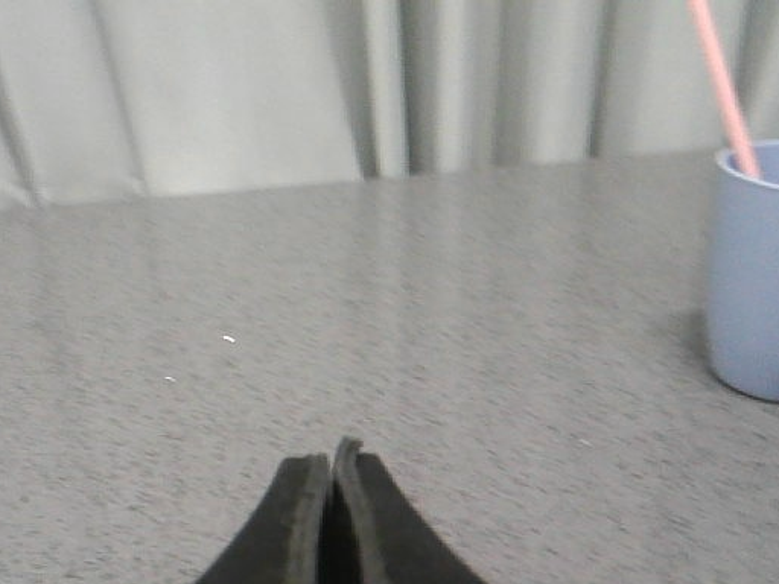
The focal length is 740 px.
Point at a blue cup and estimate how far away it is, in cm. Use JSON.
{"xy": [761, 250], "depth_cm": 31.4}
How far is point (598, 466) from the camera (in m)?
0.32
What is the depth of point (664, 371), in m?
0.38
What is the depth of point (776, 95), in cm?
70.5
